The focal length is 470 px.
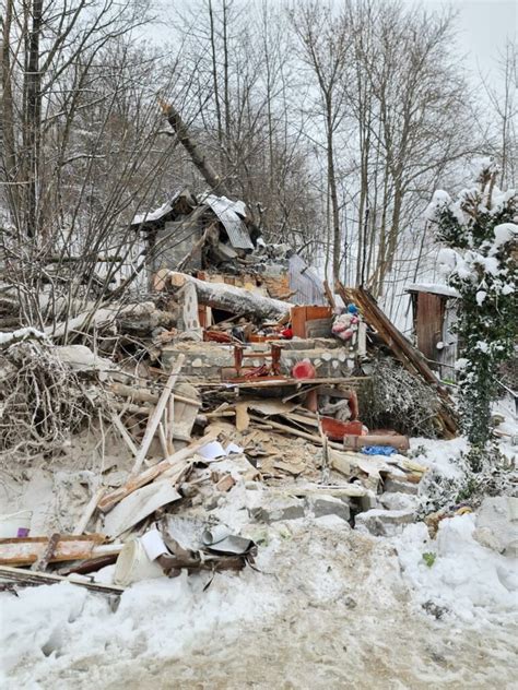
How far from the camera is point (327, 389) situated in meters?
6.87

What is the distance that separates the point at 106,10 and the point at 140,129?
4.38 meters

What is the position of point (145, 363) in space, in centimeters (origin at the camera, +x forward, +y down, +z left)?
(679, 26, 164)

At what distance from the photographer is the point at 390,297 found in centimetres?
2178

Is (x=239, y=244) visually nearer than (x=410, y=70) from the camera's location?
Yes

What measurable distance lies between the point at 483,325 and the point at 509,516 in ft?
11.2

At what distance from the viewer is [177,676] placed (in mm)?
2502

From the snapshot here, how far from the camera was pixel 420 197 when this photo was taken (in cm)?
1848

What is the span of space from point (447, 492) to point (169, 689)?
317 centimetres

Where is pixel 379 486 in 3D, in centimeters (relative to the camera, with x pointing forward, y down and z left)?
(496, 150, -128)

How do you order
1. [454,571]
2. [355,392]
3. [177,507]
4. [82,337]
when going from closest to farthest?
[454,571] → [177,507] → [82,337] → [355,392]

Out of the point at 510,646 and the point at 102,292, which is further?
the point at 102,292

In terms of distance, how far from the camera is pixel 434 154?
17594 millimetres

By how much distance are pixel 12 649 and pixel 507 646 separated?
112 inches

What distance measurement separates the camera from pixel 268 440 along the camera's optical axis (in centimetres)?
580

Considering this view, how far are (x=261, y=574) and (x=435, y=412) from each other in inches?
190

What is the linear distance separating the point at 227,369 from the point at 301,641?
13.6 feet

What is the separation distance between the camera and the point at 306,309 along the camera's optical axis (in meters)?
7.99

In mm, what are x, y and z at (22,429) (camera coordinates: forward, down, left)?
(4594, 830, 2319)

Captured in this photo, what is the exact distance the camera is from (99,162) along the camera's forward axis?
22.9 feet

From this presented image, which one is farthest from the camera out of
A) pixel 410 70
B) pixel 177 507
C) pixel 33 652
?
pixel 410 70

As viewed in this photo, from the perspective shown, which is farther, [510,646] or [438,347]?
[438,347]

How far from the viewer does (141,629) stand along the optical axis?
9.29ft
